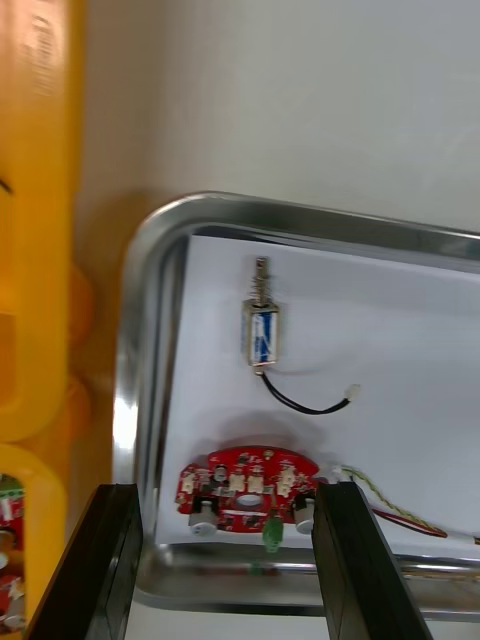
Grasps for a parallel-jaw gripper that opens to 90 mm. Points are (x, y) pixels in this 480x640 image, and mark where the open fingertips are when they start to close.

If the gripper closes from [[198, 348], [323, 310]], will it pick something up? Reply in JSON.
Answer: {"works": true}

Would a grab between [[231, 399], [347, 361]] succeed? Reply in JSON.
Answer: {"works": false, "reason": "misses"}

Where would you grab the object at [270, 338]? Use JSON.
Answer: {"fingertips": [[221, 313], [295, 307]]}

